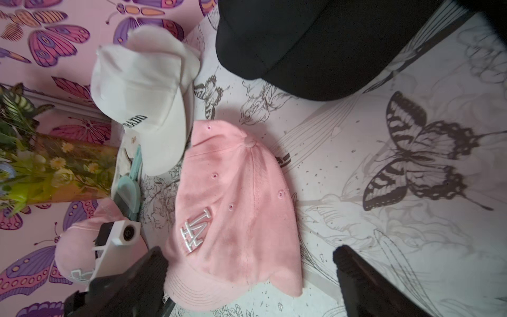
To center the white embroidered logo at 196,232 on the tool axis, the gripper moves 2.2 in left and 2.4 in down.
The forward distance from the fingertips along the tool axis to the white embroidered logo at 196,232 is 2.7 in.
